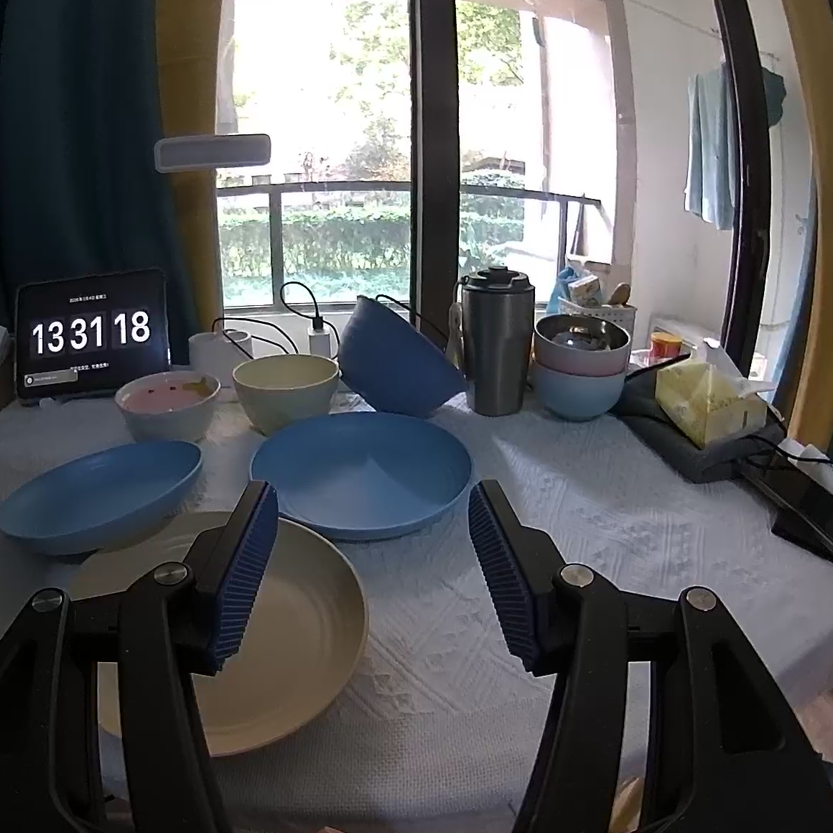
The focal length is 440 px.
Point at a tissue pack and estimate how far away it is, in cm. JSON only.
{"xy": [709, 399], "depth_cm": 35.6}
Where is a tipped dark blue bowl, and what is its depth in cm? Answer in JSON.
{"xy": [401, 356], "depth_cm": 44.1}
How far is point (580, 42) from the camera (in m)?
1.717
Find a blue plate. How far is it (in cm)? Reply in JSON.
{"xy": [99, 500], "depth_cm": 32.8}
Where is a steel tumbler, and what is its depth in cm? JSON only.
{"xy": [498, 342], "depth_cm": 48.2}
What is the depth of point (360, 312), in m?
0.468
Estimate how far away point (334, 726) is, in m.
0.170
